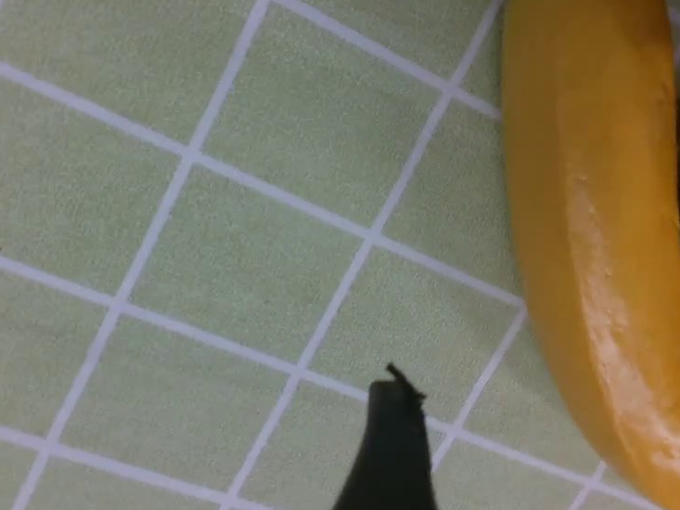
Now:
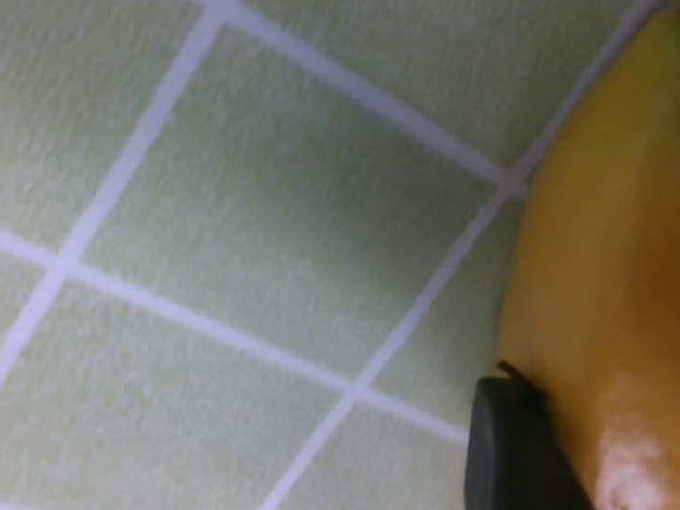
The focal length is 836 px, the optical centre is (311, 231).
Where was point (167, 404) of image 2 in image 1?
[255, 245]
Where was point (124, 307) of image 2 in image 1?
[226, 179]
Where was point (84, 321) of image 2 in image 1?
[204, 189]
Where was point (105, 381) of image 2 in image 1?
[217, 229]
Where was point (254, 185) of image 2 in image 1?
[296, 98]
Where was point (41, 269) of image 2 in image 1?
[178, 156]
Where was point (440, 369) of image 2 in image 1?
[425, 218]
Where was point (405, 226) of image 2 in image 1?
[389, 120]
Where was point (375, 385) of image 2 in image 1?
[384, 230]
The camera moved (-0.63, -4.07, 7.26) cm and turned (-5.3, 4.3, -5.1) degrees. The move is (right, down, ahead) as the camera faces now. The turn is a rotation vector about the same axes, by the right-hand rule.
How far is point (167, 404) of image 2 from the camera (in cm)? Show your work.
Same point in image 1: (255, 245)
Lens distortion: small
With the camera's turn undone = (255, 245) rotated by (5.3, -4.3, 5.1) degrees = (194, 160)
Disparity in y = 160 - 404 = -244 px
Pixels from centre = 160 - 231 = -71 px
Depth = (focal length × move down - pixels from centre × move ahead) / disparity = (836 × (-4.07) - (-71) × 7.26) / (-244) = (-3402.52 - (-515.46)) / (-244) = -2887.06 / (-244) = 11.8 cm
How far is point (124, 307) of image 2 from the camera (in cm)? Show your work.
Same point in image 1: (226, 179)
Lens distortion: small
With the camera's turn undone = (226, 179) rotated by (5.3, -4.3, 5.1) degrees = (169, 89)
Disparity in y = 89 - 307 = -218 px
Pixels from centre = 89 - 231 = -142 px
Depth = (focal length × move down - pixels from centre × move ahead) / disparity = (836 × (-4.07) - (-142) × 7.26) / (-218) = (-3402.52 - (-1030.92)) / (-218) = -2371.6 / (-218) = 10.9 cm
